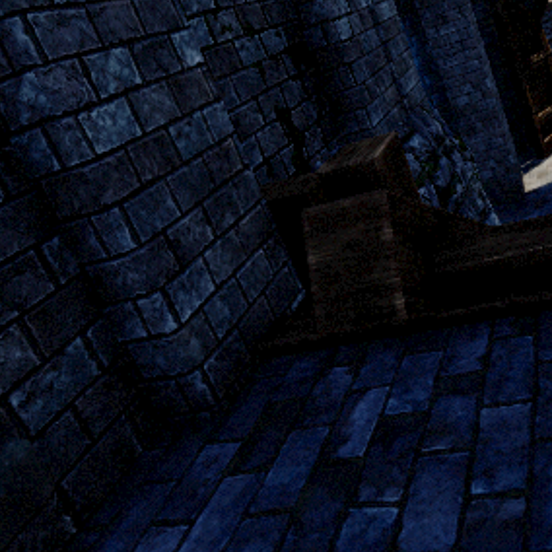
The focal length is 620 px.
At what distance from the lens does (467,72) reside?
1028 centimetres

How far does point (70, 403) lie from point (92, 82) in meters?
1.20

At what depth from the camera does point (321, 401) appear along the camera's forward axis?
2.58m

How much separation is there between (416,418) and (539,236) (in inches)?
35.8

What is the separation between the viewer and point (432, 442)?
6.80ft

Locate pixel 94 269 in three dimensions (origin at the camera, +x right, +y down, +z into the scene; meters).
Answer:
(-0.68, -0.06, 2.69)

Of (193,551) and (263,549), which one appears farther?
(193,551)

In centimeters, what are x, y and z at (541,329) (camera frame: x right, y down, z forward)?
(103, 21, 231)

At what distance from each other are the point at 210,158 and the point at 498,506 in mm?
1994

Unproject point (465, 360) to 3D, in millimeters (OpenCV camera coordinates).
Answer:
(734, 317, 2366)

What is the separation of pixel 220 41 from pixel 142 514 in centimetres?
260

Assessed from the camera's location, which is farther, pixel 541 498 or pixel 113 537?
pixel 113 537

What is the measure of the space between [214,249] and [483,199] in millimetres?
4282

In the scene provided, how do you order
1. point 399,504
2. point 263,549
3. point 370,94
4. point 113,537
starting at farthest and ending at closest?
point 370,94
point 113,537
point 263,549
point 399,504

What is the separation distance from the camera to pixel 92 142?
2.46 metres

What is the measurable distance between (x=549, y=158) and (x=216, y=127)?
11.3 meters

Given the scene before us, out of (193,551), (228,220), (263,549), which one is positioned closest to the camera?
(263,549)

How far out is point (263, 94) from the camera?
4.12m

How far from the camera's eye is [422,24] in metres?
10.2

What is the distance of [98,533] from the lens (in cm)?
251

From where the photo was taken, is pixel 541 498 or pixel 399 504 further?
pixel 399 504

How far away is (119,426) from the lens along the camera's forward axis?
9.12 feet

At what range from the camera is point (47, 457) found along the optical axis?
2.51 meters
